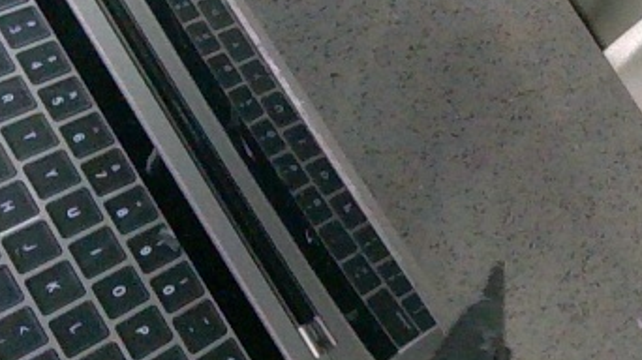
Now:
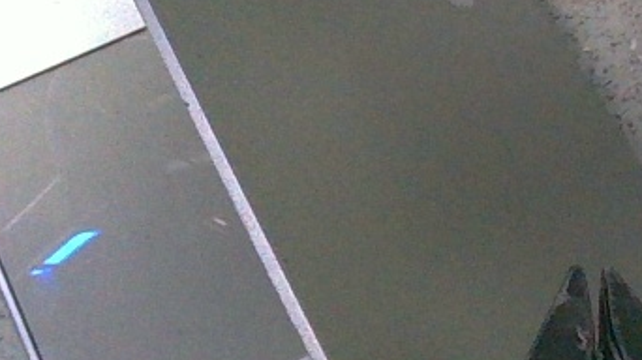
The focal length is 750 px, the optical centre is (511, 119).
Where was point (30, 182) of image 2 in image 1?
out of view
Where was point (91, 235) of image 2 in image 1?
out of view
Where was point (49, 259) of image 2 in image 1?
out of view
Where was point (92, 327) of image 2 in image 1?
out of view
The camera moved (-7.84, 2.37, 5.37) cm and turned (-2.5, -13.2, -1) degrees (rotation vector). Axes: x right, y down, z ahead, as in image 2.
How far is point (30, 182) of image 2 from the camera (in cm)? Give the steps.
In image 1: out of view, so can't triangulate
Estimated depth ~ 25.6 cm
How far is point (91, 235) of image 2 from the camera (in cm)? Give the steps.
In image 1: out of view, so can't triangulate
Estimated depth ~ 25.4 cm
